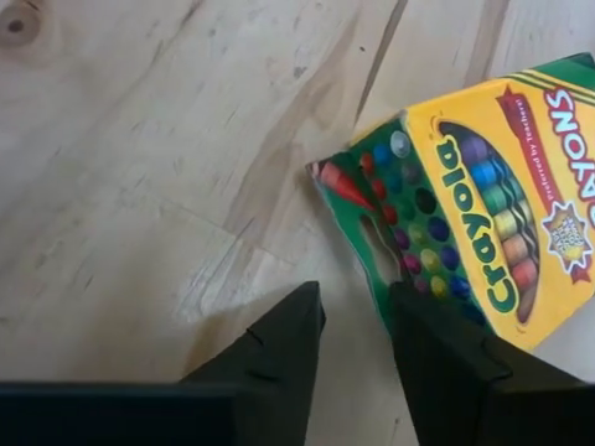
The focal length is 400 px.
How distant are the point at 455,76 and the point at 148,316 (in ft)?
0.368

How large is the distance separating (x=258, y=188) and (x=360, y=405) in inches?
2.30

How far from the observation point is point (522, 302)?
0.302 feet

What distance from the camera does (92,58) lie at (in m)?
0.085

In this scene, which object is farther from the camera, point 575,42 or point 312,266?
point 575,42

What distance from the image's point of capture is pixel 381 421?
99mm

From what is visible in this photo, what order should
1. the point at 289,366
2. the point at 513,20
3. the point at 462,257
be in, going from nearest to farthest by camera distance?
the point at 289,366 → the point at 462,257 → the point at 513,20

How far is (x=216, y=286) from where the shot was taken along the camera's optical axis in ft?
0.280

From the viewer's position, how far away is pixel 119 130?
3.33 inches

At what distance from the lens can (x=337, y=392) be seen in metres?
0.096

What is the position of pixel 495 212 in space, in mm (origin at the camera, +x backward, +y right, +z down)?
(-92, 46, -2)

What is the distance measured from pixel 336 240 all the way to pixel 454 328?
3.6 cm

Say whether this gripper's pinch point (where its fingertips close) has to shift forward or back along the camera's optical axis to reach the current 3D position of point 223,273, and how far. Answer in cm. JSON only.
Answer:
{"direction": "back", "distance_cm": 2.1}

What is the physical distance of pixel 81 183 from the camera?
8.0cm

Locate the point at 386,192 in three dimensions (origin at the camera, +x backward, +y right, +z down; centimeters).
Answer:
(-9.6, 2.1, -0.7)

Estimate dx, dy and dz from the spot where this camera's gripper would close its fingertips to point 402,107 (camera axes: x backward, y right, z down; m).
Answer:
(-0.006, 0.015, -0.054)

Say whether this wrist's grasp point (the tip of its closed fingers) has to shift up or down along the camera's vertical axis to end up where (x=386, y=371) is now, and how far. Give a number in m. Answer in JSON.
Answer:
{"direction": "down", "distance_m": 0.018}

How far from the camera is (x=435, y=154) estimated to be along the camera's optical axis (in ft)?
0.287

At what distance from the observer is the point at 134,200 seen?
0.272 ft

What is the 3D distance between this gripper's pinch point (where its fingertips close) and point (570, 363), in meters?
0.081

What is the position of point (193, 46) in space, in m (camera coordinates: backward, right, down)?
(-0.094, -0.024, -0.041)

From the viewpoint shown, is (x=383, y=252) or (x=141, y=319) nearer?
(x=141, y=319)

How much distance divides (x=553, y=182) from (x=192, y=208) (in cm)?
9.1

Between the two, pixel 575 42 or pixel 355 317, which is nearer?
pixel 355 317

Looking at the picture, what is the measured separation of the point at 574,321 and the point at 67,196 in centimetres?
15.1

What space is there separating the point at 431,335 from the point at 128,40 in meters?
0.088

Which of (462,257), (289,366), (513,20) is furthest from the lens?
(513,20)
